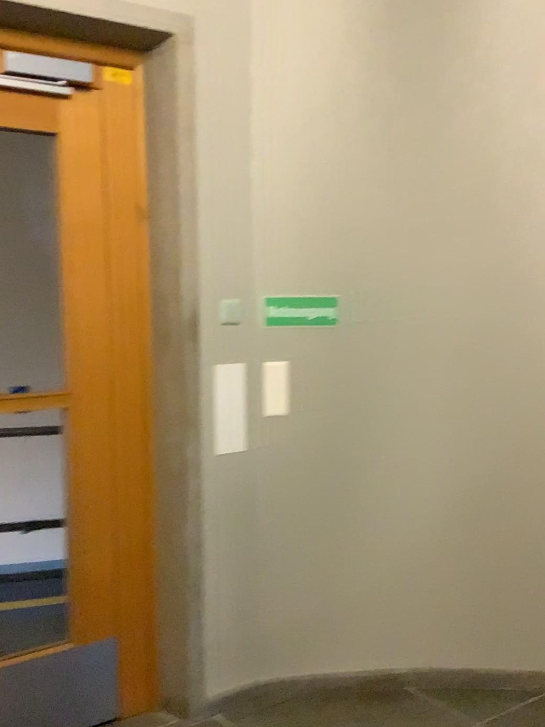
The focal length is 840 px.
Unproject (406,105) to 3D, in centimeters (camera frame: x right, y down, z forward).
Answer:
(49, -95, 311)

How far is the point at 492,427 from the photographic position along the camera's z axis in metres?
3.22

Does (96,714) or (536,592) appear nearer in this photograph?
(96,714)

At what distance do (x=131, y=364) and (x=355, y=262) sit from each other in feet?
3.00

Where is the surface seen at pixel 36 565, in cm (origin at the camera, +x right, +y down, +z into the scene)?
(-113, 97, 399)

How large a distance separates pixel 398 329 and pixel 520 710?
1491 millimetres

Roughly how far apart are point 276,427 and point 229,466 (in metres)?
0.23

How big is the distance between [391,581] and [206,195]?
5.37ft

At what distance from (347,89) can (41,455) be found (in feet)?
7.34

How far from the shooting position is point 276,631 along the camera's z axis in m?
3.22

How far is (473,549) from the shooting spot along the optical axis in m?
3.26

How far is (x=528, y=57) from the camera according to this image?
3.08 m

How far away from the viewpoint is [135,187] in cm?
292

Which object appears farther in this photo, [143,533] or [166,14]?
[143,533]

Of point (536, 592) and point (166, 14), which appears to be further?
point (536, 592)

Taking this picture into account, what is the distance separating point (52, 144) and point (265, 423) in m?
1.23

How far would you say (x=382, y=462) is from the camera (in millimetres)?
3227

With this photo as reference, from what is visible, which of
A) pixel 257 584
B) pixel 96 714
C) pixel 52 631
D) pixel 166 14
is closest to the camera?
pixel 166 14

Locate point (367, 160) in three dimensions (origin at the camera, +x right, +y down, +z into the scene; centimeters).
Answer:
(35, -75, 312)

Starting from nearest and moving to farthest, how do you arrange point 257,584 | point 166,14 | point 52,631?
1. point 166,14
2. point 257,584
3. point 52,631

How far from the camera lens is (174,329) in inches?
114

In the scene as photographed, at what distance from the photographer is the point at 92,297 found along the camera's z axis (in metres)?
2.88

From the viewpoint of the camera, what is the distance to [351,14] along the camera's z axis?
306cm
